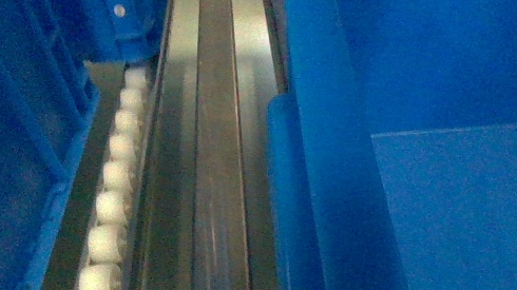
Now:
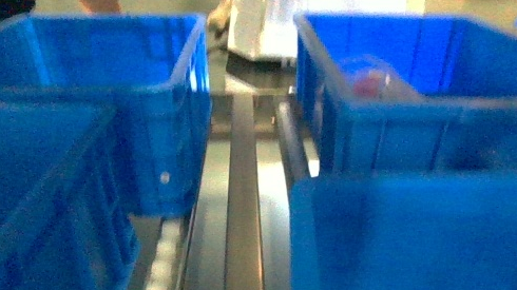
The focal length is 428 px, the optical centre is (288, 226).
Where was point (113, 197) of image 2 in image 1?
[52, 28]
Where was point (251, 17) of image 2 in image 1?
out of view
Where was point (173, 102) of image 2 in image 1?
out of view
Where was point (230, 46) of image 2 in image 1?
out of view
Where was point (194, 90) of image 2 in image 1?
out of view
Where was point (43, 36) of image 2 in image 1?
out of view
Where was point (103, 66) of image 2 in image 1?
out of view
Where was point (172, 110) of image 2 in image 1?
out of view
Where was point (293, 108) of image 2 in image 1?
out of view
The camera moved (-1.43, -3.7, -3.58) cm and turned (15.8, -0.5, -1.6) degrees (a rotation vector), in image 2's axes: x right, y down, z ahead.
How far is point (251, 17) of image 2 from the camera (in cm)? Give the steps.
In image 1: out of view, so can't triangulate
Estimated depth ≈ 109.1 cm
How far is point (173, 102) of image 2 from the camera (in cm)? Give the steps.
In image 1: out of view, so can't triangulate
Estimated depth ≈ 44.9 cm
